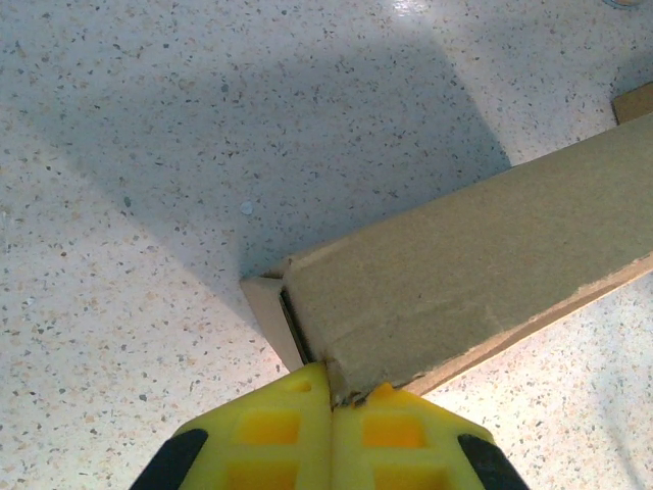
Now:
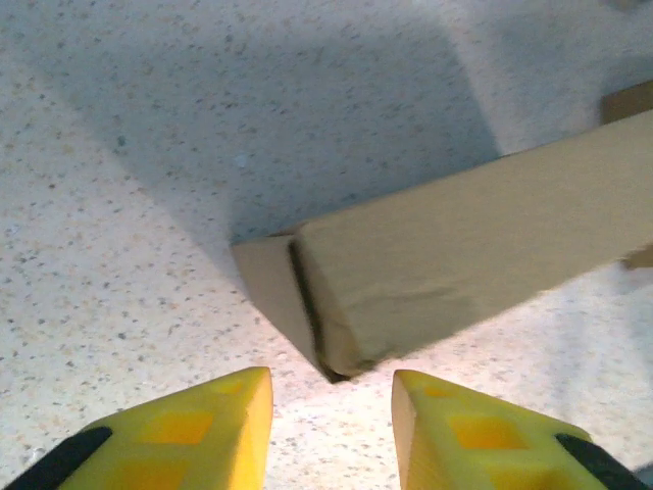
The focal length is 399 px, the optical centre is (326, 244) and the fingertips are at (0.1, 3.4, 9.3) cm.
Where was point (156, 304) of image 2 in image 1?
[175, 362]
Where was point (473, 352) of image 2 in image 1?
[508, 378]
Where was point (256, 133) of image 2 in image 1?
[260, 178]
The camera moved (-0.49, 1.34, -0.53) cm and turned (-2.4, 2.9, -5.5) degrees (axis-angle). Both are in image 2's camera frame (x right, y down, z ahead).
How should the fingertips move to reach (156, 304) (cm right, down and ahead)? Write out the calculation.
Same point in image 1: (175, 362)
Lens distortion: small
Corrected for the turn = (175, 362) rotated by (2.4, -2.9, 5.5) degrees = (143, 330)
Shift in y = 330 - 304 = 26 px
Pixels from centre = 330 - 244 = 86 px
Depth = (focal length × move down - pixels from centre × move ahead) / shift = (399 × 1.34 - 86 × (-0.53)) / 26 = (534.66 - (-45.58)) / 26 = 580.24 / 26 = 22.3 cm
Right of the camera = (x - centre x) × depth / focal length = (156 - 326) × 22.3 / 399 = -9.5 cm
Down from the camera = (y - centre y) × depth / focal length = (304 - 244) × 22.3 / 399 = 3.4 cm
From the fingertips = (right, down, depth) - fingertips = (-9.5, 3.4, 22.3) - (0.1, 3.4, 9.3) = (-9.6, 0.0, 13.0) cm
Would closing now pinch that exact spot? no
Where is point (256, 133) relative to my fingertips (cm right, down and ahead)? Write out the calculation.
Same point in image 1: (260, 178)
Lens distortion: small
Corrected for the turn = (260, 178) rotated by (2.4, -2.9, 5.5) degrees = (246, 153)
Shift in y = 153 - 133 = 20 px
Pixels from centre = 153 - 244 = -91 px
Depth = (focal length × move down - pixels from centre × move ahead) / shift = (399 × 1.34 - (-91) × (-0.53)) / 20 = (534.66 - 48.23) / 20 = 486.43 / 20 = 24.3 cm
Right of the camera = (x - centre x) × depth / focal length = (256 - 326) × 24.3 / 399 = -4.3 cm
Down from the camera = (y - centre y) × depth / focal length = (133 - 244) × 24.3 / 399 = -6.8 cm
From the fingertips = (right, down, depth) - fingertips = (-4.3, -6.8, 24.3) - (0.1, 3.4, 9.3) = (-4.4, -10.2, 15.0) cm
Would closing now pinch that exact spot? no
